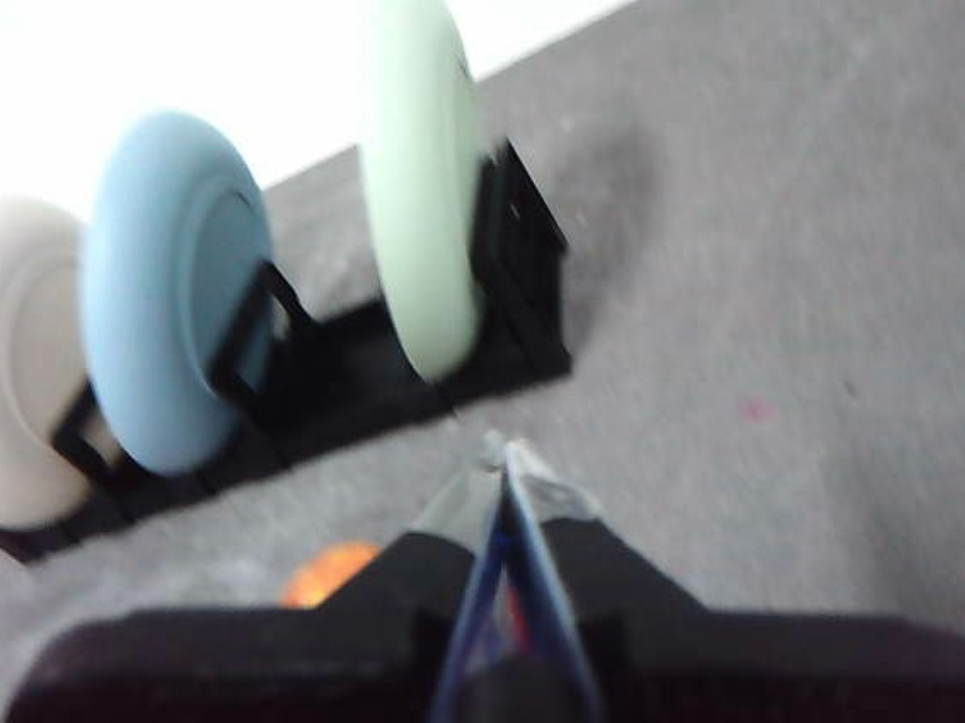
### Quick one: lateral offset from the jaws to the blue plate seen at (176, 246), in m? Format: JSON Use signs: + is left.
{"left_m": 0.158}

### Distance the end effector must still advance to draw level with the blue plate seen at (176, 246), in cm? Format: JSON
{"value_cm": 24.3}

